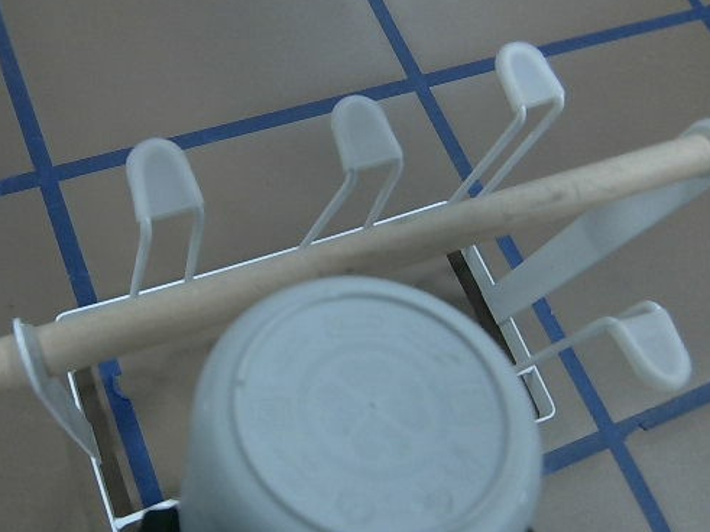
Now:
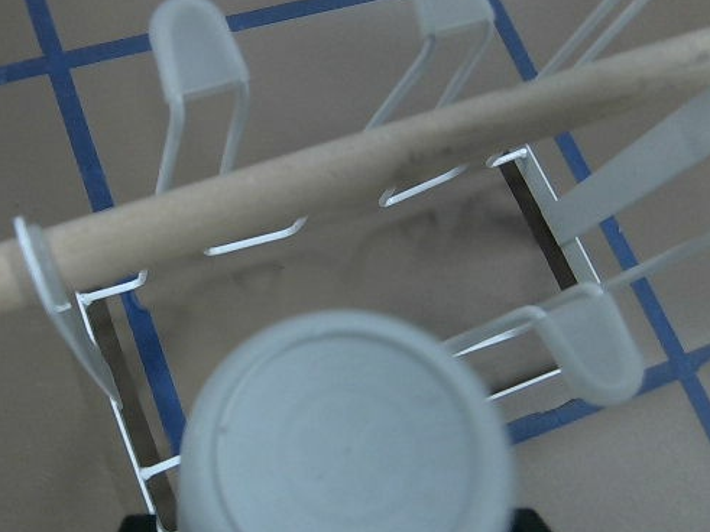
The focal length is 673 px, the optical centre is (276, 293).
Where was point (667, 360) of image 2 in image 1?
[597, 430]
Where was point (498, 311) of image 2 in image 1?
hidden
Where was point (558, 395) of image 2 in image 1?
hidden
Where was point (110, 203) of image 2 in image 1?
[94, 300]
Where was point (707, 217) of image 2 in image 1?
[630, 297]
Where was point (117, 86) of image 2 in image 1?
[101, 196]
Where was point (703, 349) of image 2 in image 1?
[630, 419]
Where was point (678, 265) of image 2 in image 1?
[605, 341]
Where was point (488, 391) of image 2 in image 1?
hidden
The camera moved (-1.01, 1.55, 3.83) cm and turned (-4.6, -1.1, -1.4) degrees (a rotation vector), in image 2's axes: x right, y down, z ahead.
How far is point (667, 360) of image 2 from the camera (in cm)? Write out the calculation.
Match in image 1: (597, 430)
Lens distortion: small
Corrected for the turn = (597, 430) rotated by (4.6, 1.1, 1.4) degrees = (606, 383)
Shift in x = 606 - 667 = -61 px
Pixels from centre = 606 - 276 = 330 px
Depth = (focal length × move right - pixels from centre × move ahead) / shift = (673 × (-1.01) - 330 × 3.83) / (-61) = (-679.73 - 1263.9) / (-61) = -1943.63 / (-61) = 31.9 cm
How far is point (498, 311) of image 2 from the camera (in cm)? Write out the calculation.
Match in image 1: hidden, so can't triangulate
Depth by eye ≈ 31.8 cm
